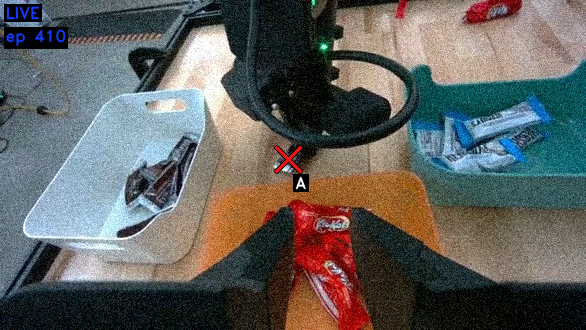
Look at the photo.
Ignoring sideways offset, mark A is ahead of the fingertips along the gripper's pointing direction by 0.240 meters.
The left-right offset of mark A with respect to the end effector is 0.019 meters left.
